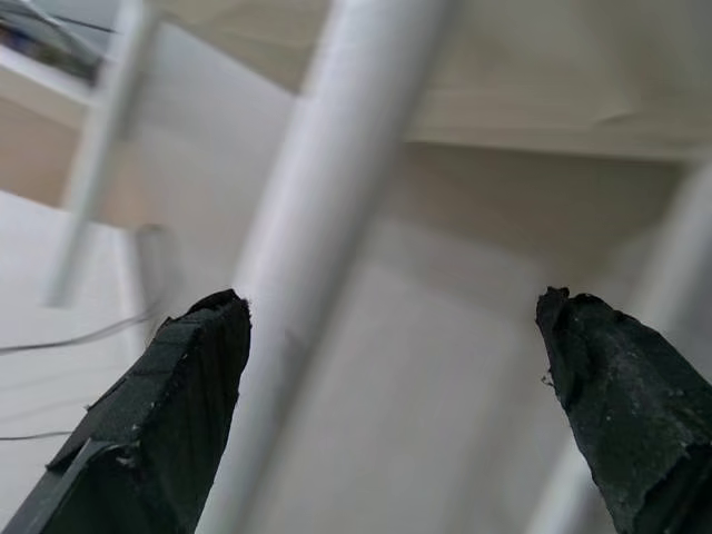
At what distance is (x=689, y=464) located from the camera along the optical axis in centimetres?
6.4

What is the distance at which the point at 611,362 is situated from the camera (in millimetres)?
76

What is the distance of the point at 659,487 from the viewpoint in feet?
0.214

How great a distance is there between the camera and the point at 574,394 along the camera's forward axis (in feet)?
0.278

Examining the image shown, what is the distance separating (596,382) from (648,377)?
11 mm

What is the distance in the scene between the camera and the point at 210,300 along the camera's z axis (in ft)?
0.336

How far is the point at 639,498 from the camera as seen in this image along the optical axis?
0.225 feet

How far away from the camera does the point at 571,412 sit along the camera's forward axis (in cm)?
8.7

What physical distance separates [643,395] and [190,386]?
0.226 feet

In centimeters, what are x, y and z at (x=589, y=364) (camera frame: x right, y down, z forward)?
(4.2, 1.8, 8.2)

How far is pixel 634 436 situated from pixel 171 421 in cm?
6.9

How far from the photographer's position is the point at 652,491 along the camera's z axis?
66 mm

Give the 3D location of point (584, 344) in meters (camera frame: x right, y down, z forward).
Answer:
(0.043, 0.014, 0.084)

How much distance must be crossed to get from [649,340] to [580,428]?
0.020m

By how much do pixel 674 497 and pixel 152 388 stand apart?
77 mm

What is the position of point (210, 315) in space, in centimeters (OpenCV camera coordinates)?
(-2.8, 1.0, 8.9)

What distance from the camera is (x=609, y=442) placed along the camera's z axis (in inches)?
2.96

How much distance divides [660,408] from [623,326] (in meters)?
0.020

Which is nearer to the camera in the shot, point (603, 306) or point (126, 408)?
point (126, 408)
